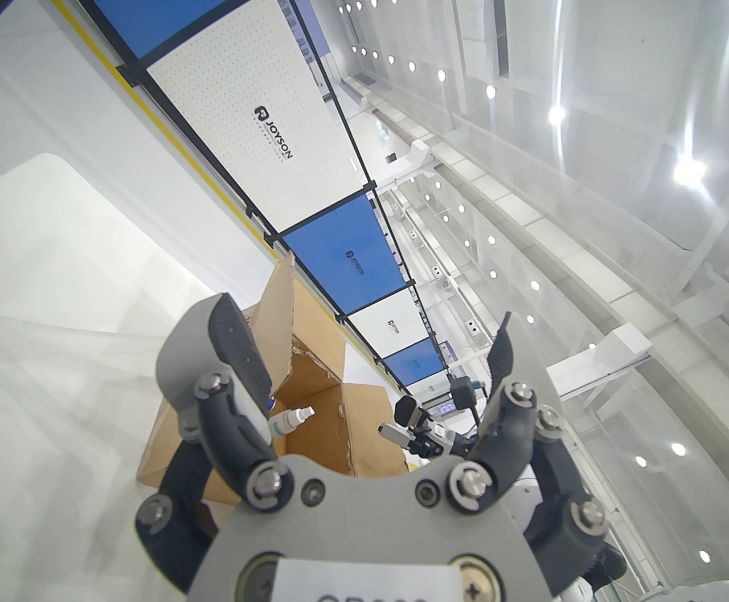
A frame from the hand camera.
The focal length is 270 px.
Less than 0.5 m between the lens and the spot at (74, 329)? Yes
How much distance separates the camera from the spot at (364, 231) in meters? 2.923
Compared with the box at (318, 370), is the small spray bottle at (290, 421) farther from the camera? No
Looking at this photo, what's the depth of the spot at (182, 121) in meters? 1.859
